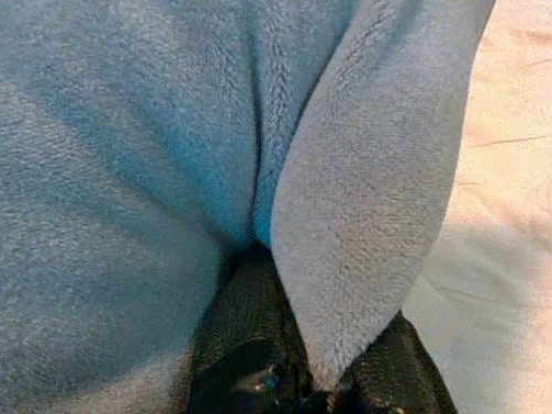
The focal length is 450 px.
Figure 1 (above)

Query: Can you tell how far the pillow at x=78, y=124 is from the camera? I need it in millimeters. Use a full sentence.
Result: The pillow at x=78, y=124 lies at roughly 64 millimeters from the camera.
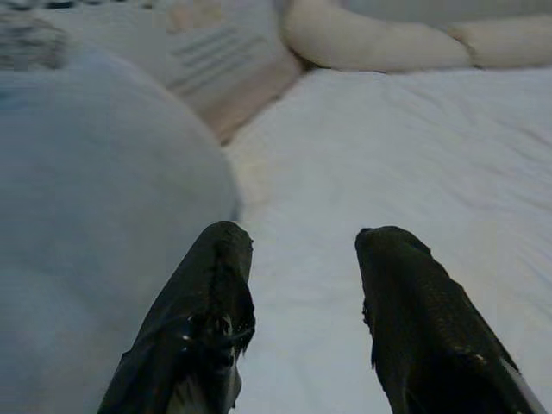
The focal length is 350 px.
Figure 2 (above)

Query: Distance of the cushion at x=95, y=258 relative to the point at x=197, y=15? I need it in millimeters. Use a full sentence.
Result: The 3D distance between the point at x=197, y=15 and the cushion at x=95, y=258 comes to 551 millimeters.
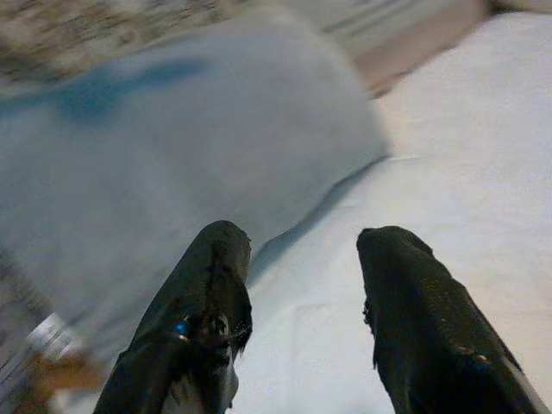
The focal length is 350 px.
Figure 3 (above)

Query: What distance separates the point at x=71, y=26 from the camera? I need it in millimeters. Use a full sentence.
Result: The depth of the point at x=71, y=26 is 334 millimeters.
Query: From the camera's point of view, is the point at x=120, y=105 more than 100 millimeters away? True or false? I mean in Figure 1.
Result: False.
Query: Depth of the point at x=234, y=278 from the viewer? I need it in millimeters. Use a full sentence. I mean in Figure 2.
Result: As far as I can tell, the point at x=234, y=278 is 74 millimeters from the camera.
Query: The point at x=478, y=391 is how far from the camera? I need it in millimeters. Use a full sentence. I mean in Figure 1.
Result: The point at x=478, y=391 lies at roughly 241 millimeters from the camera.
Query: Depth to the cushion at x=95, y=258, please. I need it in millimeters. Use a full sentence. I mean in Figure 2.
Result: The distance from the camera to the cushion at x=95, y=258 is 276 millimeters.
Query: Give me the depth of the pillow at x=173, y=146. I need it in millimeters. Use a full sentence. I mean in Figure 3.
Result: In camera coordinates, the pillow at x=173, y=146 has a depth of 284 millimeters.
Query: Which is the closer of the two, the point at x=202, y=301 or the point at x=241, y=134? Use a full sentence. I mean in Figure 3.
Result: Of the point at x=202, y=301 and the point at x=241, y=134, the lower depth value goes to the point at x=202, y=301.
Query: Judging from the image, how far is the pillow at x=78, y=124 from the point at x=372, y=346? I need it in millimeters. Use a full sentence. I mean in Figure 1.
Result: Measured in 3D, the distance from the pillow at x=78, y=124 to the point at x=372, y=346 is 53 millimeters.
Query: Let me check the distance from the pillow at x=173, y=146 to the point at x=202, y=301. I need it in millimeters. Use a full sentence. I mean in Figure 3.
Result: The pillow at x=173, y=146 and the point at x=202, y=301 are 239 millimeters apart.
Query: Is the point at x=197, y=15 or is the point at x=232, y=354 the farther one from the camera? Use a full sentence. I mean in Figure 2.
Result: Between the point at x=197, y=15 and the point at x=232, y=354, the object deeper in the scene is the point at x=197, y=15.
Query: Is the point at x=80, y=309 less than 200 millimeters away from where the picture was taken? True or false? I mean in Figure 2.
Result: False.
